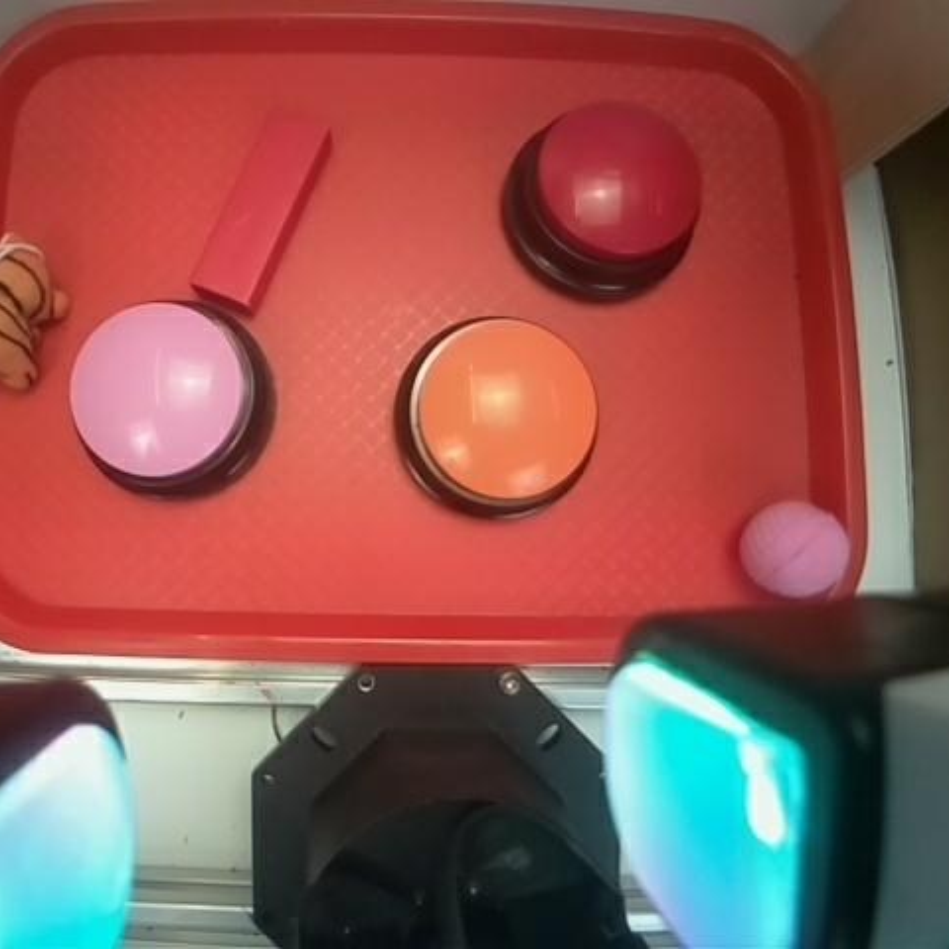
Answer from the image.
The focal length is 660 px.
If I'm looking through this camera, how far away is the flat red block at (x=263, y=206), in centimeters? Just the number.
27.8
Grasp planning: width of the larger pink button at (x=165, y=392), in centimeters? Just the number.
7.0
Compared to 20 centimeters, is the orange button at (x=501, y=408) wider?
No.
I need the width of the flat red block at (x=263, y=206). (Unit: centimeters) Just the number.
3.0
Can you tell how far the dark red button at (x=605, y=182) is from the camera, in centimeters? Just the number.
25.7
